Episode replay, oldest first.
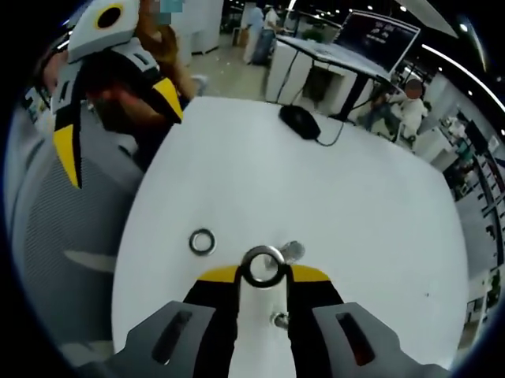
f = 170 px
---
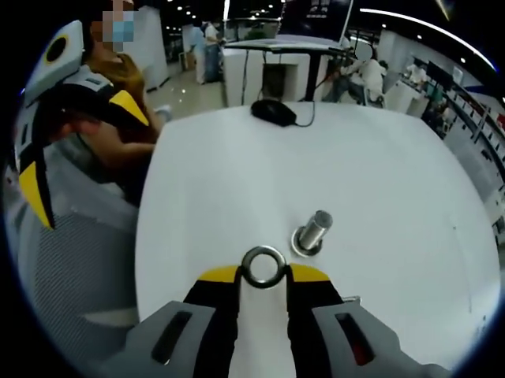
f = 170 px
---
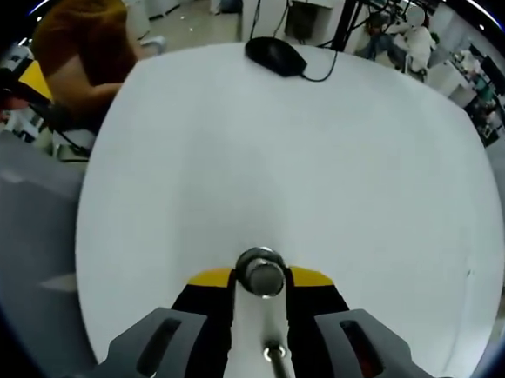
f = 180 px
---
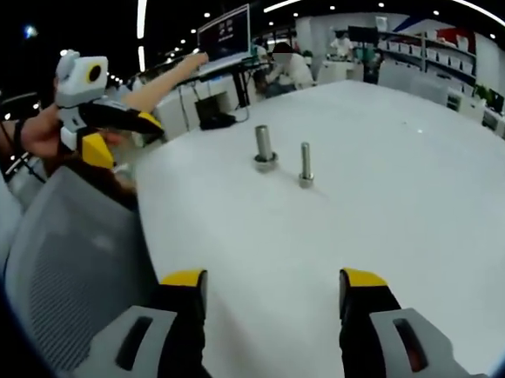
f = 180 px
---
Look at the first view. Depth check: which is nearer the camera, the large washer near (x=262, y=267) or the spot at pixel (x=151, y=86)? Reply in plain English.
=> Should be the spot at pixel (x=151, y=86).
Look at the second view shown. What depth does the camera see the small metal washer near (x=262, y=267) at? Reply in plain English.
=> Depth: 17.0 cm.
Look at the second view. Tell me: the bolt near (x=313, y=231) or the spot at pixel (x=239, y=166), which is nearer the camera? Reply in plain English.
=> That would be the bolt near (x=313, y=231).
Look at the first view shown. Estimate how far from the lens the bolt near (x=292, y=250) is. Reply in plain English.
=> Estimated at 14.2 cm.
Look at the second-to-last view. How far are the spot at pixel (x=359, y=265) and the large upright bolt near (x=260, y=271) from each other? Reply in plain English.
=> About 11.9 cm.
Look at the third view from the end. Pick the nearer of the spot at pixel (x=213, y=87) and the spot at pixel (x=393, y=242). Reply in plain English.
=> The nearer one is the spot at pixel (x=393, y=242).
